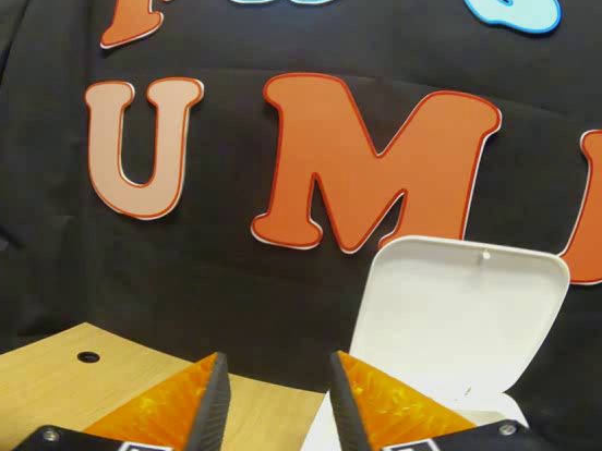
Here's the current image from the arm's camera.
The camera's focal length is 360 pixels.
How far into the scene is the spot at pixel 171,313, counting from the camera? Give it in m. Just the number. 0.715
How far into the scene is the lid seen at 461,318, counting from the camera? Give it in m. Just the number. 0.303
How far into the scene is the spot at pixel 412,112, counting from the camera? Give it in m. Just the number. 0.484
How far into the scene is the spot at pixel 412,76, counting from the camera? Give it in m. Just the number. 0.477
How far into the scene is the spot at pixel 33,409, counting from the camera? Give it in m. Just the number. 0.409
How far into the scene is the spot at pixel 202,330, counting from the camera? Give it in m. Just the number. 0.706
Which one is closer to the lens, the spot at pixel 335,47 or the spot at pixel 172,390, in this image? spot at pixel 172,390
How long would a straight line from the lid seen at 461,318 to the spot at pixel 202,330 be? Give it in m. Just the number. 0.566
